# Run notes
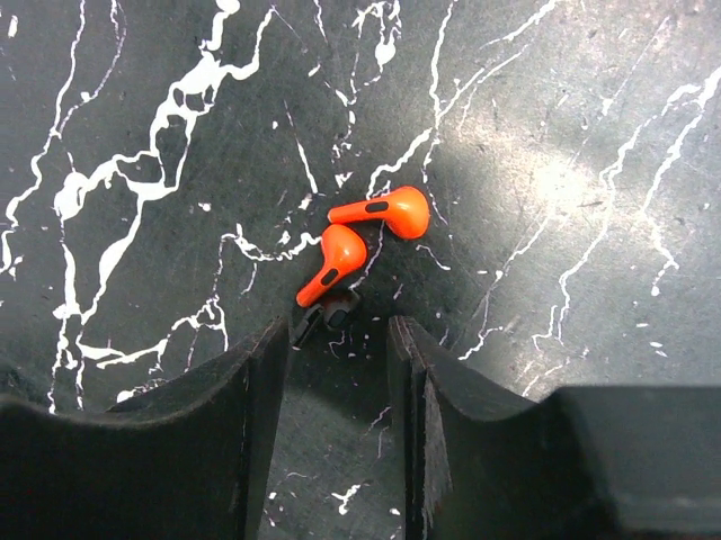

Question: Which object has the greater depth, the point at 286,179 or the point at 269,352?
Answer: point at 286,179

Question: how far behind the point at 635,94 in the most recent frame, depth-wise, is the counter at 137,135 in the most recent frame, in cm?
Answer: 3.3

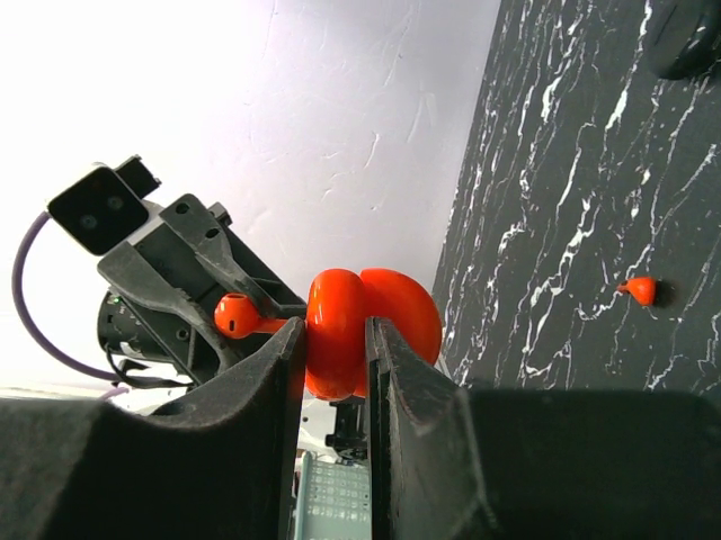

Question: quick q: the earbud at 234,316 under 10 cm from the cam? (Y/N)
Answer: N

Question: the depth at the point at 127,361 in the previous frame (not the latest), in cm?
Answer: 18.2

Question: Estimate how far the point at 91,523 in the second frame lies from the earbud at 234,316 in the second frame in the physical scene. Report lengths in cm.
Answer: 13.3

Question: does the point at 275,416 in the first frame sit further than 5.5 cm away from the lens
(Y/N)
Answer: Y

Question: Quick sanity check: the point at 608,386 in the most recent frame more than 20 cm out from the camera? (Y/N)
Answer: Y

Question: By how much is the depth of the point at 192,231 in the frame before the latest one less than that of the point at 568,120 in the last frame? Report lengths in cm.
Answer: 21.7

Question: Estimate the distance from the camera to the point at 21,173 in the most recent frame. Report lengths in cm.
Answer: 71.9

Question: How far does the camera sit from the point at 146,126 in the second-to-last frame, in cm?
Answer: 16.0

